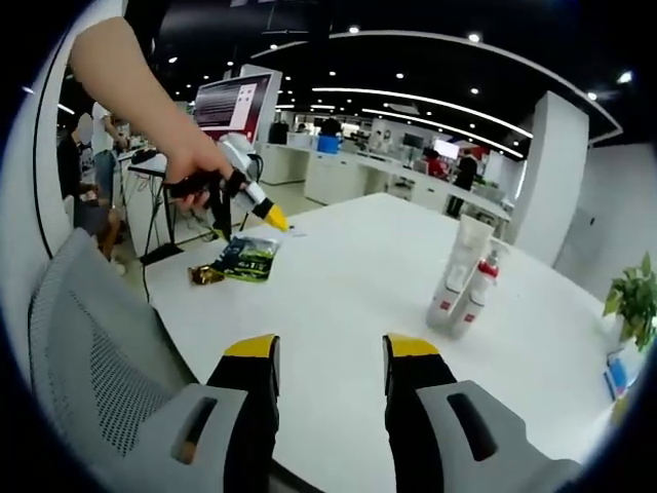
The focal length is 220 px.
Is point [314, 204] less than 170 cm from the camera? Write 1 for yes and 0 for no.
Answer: 0
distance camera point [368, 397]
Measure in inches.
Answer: 8.1 in, roughly.
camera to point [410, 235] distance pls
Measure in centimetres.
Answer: Somewhere near 67.9 cm.
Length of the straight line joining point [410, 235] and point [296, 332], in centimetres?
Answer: 52.3 cm
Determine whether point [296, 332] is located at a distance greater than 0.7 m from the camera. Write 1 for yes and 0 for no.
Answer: 0
